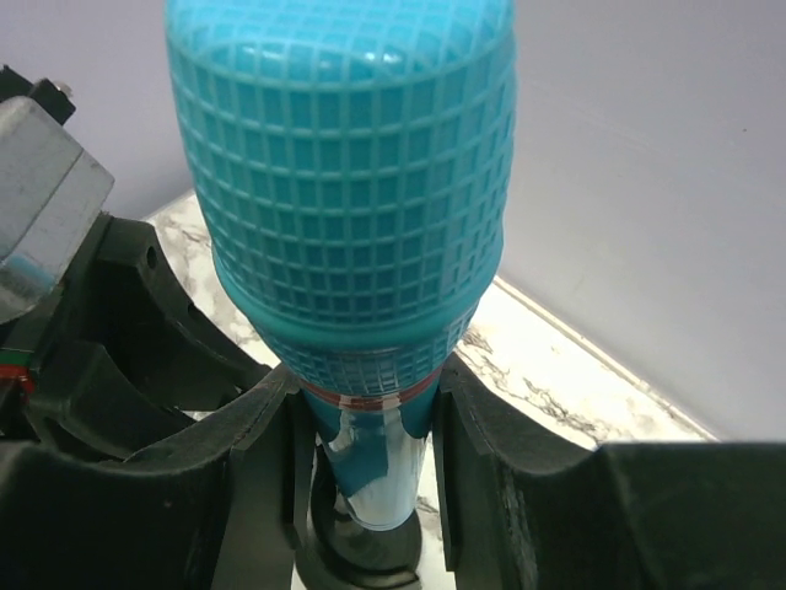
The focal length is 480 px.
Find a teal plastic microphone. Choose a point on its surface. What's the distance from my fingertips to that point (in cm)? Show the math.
Where the fingertips would meet: at (376, 361), depth ≈ 14.9 cm
Teal plastic microphone: at (348, 123), depth ≈ 5.0 cm
Ahead = object depth - fingertip depth = 5.0 - 14.9 = -9.9 cm
Right of the fingertips ≈ 0.1 cm
Down from the fingertips ≈ -3.8 cm
Total distance = √(ahead² + right² + down²) = √((-9.9)² + 0.1² + (-3.8)²) = 10.6 cm
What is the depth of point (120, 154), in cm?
60.1
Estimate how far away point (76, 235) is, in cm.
10.2
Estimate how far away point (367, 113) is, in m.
0.049
